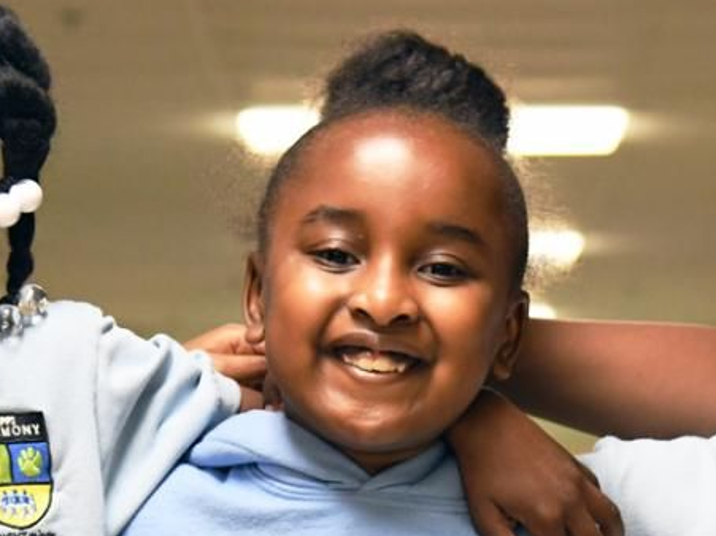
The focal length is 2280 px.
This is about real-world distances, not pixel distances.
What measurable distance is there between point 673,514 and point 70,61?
20.7ft

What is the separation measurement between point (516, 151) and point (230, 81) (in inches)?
246

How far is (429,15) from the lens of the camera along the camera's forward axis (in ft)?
23.0

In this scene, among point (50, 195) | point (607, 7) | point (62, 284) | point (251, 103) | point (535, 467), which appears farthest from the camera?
point (62, 284)

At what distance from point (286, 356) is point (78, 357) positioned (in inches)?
7.5

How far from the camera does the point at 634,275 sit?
12.6 meters

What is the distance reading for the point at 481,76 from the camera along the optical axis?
1903mm

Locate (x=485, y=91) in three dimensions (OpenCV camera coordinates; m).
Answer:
(0.11, -0.15, 1.90)

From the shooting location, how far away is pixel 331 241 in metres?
1.66

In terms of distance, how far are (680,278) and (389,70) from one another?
10990mm

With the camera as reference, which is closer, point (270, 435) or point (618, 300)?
point (270, 435)

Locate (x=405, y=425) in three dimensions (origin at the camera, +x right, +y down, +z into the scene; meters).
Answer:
(0.03, 0.11, 1.63)

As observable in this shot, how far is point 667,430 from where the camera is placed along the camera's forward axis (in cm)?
189

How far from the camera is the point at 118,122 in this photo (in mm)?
9015

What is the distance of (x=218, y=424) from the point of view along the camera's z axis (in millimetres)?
1769

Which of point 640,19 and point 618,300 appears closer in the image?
point 640,19

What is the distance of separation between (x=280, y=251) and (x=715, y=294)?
36.9 ft

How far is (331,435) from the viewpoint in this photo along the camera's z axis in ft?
5.45

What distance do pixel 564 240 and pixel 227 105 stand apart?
6638mm

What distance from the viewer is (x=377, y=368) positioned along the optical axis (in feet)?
5.32

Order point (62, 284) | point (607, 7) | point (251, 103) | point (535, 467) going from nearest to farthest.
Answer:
point (535, 467), point (607, 7), point (251, 103), point (62, 284)

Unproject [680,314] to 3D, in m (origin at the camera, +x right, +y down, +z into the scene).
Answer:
(1.95, 0.28, 13.86)

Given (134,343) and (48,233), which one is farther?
(48,233)
